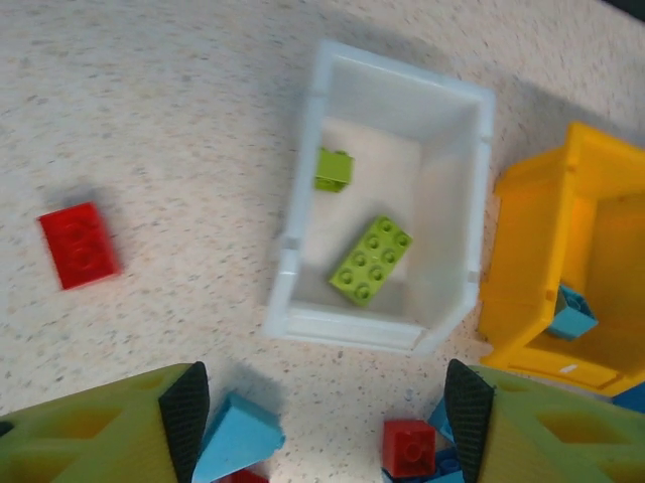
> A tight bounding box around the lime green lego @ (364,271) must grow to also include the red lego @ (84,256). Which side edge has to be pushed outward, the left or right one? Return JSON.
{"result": "left"}
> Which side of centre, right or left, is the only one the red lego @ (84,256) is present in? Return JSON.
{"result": "left"}
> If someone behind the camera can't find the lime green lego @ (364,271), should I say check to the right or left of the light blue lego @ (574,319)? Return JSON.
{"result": "left"}
